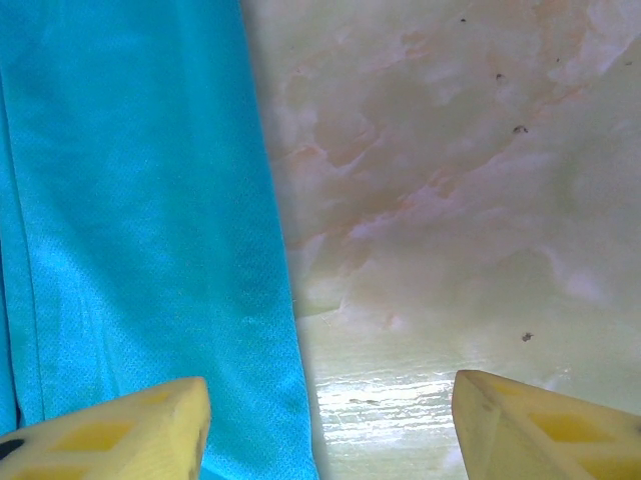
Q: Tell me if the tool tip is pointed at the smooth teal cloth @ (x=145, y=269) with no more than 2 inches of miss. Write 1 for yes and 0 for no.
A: 0
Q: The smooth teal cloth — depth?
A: about 6.2 inches
